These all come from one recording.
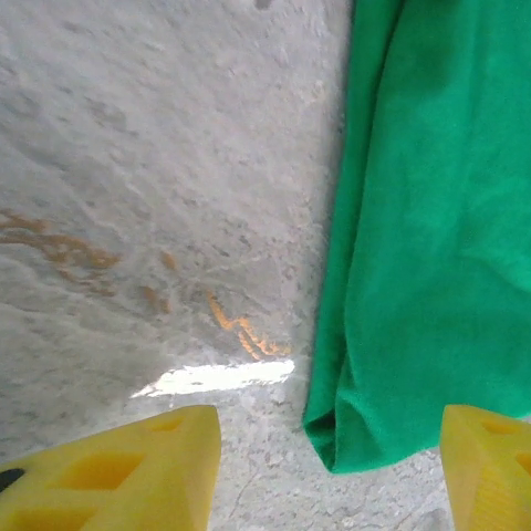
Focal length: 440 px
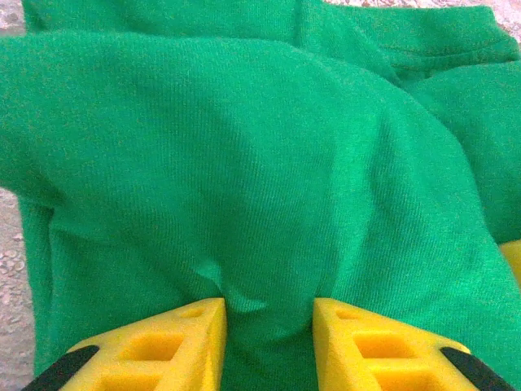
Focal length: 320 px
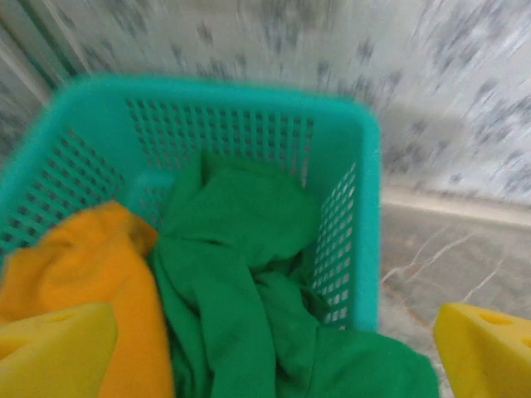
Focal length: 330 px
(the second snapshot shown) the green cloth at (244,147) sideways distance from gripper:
6mm to the left.
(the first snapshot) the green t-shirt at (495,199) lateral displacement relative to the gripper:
57mm to the right.
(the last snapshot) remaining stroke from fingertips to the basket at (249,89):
204mm.
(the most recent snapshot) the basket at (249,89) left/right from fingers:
20mm to the left.
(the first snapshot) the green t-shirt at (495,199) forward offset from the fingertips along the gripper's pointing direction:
75mm.
